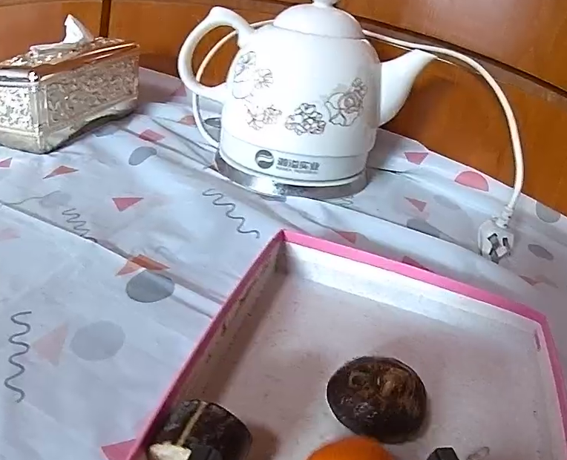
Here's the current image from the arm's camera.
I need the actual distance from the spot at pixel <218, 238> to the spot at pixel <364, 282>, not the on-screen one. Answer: It comes to 10.9 cm.
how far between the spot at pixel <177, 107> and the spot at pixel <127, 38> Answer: approx 20.4 cm
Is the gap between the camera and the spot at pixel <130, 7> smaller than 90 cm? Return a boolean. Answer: True
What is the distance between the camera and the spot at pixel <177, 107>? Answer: 57.2 cm.
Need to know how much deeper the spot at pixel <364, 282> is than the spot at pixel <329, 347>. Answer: The gap is 4.4 cm.
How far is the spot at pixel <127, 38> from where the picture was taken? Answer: Around 65.3 cm.
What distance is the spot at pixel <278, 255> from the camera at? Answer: 29.7 cm, roughly.
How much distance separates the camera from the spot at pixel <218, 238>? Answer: Around 32.7 cm.
